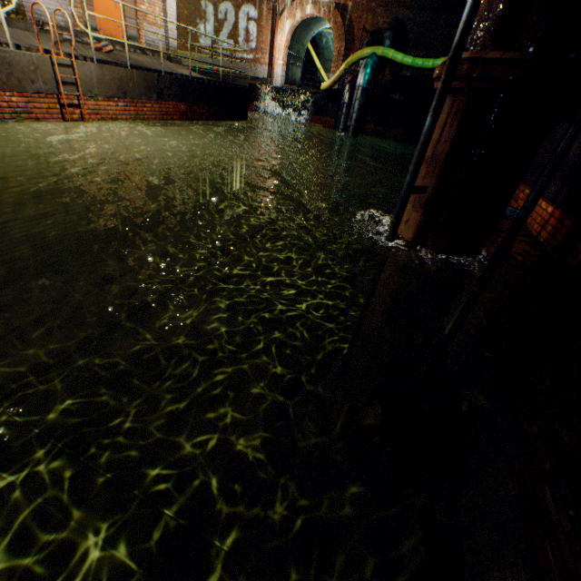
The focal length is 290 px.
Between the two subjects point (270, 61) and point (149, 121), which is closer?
point (149, 121)

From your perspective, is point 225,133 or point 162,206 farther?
point 225,133

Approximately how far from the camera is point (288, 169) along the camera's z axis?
745 inches

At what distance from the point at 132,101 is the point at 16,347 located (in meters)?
6.92

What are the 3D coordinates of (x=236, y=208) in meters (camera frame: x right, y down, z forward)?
(-2.56, -3.89, 13.76)

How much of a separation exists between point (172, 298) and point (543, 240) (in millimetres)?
8143

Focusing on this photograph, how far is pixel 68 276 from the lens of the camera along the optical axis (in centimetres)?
750

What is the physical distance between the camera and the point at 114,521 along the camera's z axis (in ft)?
13.3

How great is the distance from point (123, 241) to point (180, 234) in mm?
1996

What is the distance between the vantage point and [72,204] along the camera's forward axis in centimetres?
751

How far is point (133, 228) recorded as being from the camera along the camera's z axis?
9477 millimetres

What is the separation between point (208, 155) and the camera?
1183cm

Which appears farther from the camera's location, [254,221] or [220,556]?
[254,221]

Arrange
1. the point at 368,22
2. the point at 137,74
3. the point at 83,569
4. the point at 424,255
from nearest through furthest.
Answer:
the point at 424,255, the point at 83,569, the point at 137,74, the point at 368,22

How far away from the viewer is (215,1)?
17.8m

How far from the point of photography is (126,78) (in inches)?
303

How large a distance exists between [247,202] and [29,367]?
36.4 feet

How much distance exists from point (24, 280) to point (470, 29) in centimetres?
917

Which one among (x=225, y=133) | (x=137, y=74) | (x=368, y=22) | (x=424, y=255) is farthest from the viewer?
(x=368, y=22)

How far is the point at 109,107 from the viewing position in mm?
7586

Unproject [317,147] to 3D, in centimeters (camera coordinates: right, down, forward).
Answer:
(161, -859, 1745)

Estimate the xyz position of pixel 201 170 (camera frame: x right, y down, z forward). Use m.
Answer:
(-3.60, -4.85, 11.70)

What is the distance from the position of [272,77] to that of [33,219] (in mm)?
17183
